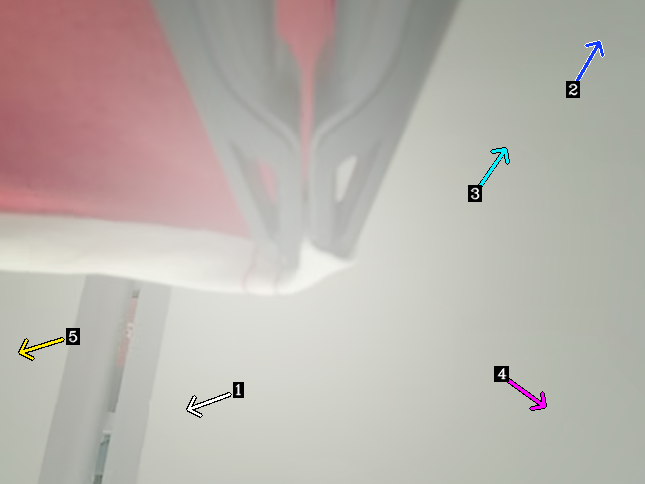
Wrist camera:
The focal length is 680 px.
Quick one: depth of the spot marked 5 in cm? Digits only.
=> 52.5
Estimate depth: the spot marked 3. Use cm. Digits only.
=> 49.0
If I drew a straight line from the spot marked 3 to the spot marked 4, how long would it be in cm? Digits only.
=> 18.4
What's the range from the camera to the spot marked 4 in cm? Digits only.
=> 42.8
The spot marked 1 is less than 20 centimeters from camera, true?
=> No
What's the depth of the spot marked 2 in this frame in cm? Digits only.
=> 50.3
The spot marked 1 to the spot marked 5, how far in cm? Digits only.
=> 14.8
